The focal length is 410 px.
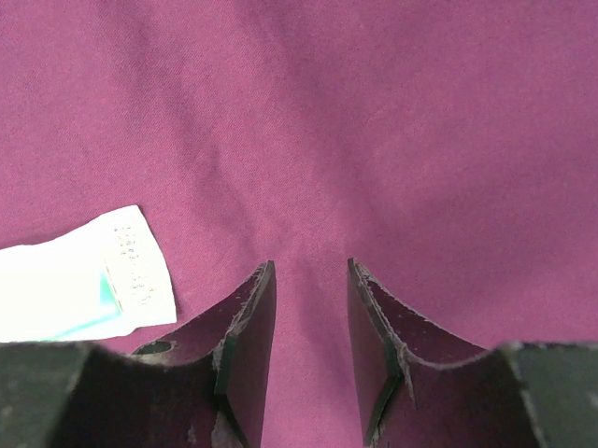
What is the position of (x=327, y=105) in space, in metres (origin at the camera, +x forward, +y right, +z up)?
(0.178, 0.013, 0.053)

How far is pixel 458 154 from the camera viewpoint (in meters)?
0.184

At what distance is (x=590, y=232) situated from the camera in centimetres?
19.4

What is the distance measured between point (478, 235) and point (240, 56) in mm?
138

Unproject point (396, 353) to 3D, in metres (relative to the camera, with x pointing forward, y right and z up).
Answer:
(0.069, 0.017, -0.022)

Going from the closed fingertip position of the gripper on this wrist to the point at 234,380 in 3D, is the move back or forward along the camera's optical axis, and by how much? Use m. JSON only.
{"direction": "back", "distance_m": 0.075}

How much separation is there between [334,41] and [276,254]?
3.89 inches

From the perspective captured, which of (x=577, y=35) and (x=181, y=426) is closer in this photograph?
(x=181, y=426)

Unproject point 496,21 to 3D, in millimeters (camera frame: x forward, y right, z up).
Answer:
(171, 86, 88)

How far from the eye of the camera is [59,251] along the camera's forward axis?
0.624 feet

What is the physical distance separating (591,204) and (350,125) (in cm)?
12.6

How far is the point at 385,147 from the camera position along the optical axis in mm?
183

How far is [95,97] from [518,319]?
0.228 meters

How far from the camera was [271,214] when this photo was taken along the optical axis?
0.190m

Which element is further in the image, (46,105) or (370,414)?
(46,105)

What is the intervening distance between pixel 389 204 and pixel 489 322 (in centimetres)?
8.4

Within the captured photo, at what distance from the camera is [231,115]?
0.178 metres

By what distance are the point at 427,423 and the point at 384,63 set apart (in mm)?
155

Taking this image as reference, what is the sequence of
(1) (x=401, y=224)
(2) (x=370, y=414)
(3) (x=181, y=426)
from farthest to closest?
(1) (x=401, y=224) > (2) (x=370, y=414) > (3) (x=181, y=426)

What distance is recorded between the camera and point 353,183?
0.612ft

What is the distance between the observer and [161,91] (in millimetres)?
175

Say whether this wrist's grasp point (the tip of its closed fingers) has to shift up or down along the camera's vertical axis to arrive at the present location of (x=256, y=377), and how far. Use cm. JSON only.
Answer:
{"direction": "down", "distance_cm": 2.1}

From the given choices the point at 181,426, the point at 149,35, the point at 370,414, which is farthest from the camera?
the point at 149,35

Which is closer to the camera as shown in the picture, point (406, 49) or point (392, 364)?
point (392, 364)

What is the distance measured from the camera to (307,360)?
208 mm

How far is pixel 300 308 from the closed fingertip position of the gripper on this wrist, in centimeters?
5.7

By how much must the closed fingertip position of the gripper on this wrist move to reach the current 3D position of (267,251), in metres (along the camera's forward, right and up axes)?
(0.045, -0.019, 0.004)
